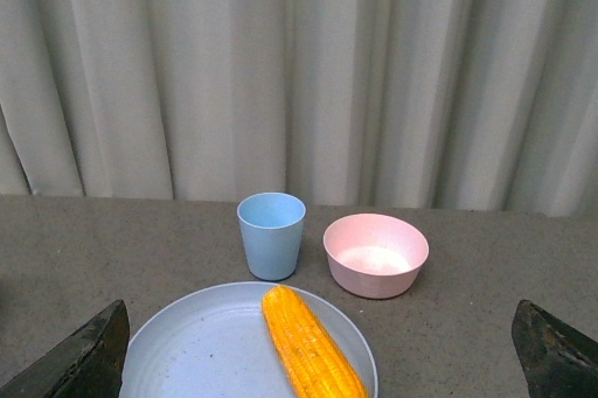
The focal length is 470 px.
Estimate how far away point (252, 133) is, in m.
0.643
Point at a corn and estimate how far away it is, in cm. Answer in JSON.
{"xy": [332, 393], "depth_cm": 35.7}
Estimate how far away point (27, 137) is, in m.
0.667
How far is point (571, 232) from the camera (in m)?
0.634
